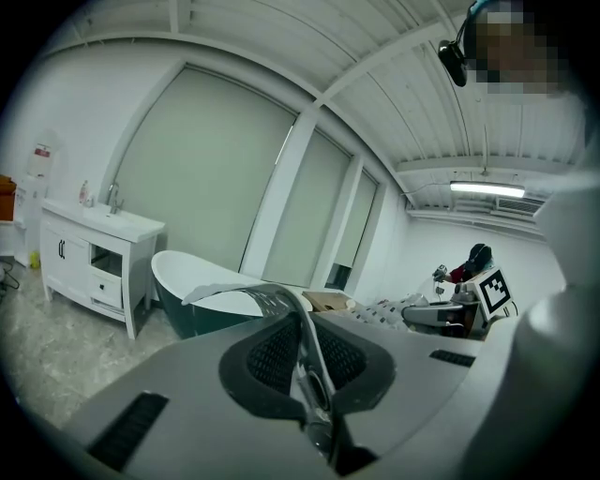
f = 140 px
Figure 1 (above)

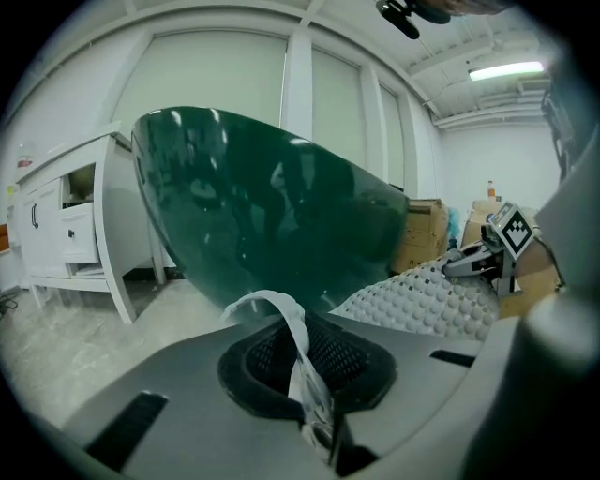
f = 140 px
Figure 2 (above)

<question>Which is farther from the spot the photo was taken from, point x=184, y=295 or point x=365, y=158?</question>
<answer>Point x=365, y=158.</answer>
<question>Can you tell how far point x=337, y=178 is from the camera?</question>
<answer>About 1.0 ft.</answer>
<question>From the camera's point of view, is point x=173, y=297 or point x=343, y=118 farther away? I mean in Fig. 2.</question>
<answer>Point x=343, y=118.</answer>
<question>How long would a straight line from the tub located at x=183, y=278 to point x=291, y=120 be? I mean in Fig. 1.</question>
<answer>About 6.4 ft.</answer>
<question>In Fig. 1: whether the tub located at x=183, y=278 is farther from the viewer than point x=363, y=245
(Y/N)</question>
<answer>N.</answer>
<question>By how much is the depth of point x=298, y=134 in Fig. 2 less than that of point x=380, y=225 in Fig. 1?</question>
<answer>4.5 ft.</answer>
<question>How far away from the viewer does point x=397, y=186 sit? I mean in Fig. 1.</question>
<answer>About 8.0 ft.</answer>
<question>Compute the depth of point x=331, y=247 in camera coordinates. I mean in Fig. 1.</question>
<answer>About 6.1 ft.</answer>
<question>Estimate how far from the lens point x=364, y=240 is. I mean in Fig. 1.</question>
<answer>About 7.7 ft.</answer>
